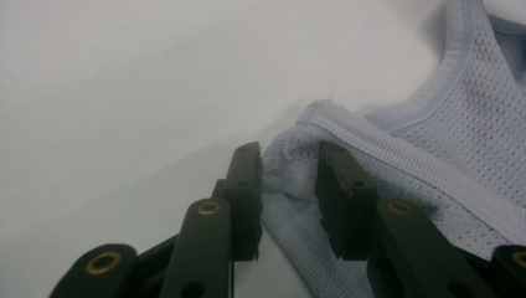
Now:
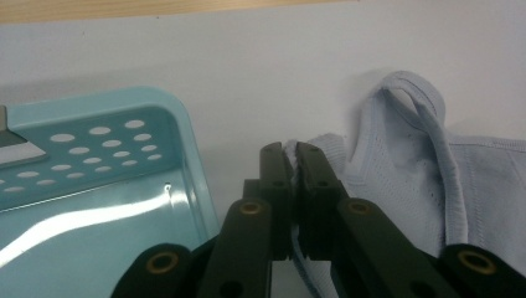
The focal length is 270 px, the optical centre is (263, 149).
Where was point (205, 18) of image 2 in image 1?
out of view
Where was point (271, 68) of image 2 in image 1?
[107, 71]
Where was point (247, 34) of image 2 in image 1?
[57, 27]
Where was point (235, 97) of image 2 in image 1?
[35, 140]
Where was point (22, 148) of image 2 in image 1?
out of view
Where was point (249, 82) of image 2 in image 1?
[66, 104]
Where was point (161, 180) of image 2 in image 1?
out of view
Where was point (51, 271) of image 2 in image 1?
out of view
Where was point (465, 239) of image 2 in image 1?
out of view
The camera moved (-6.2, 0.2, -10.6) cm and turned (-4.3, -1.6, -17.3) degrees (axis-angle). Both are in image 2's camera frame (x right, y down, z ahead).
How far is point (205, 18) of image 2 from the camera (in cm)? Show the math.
Same point in image 1: out of view, so can't triangulate
Estimated depth ≈ 23.4 cm
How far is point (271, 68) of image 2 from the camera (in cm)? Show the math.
Same point in image 1: (107, 71)
Lens distortion: small
Corrected for the turn = (107, 71) rotated by (4.3, 1.6, 17.3) degrees = (146, 7)
Disparity in x = 146 - 271 = -125 px
Pixels from centre = 146 - 263 = -117 px
Depth = (focal length · move right - pixels from centre · move ahead) / disparity = (270 · (-6.2) - (-117) · (-10.6)) / (-125) = (-1674 - 1240.2) / (-125) = -2914.2 / (-125) = 23.3 cm
